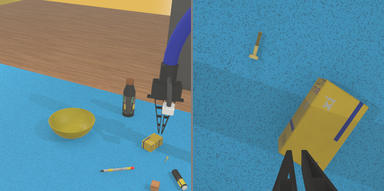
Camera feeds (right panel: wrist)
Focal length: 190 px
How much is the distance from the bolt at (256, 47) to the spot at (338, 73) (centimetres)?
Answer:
About 7.0 centimetres.
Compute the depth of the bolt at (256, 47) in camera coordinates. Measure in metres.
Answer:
About 0.148 metres.
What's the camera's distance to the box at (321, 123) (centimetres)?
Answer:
About 13.6 centimetres.
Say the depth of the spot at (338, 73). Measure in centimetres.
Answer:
About 16.1 centimetres.
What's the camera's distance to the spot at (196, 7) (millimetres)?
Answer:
About 146 millimetres.
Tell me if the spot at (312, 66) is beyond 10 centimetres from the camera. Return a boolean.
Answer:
True
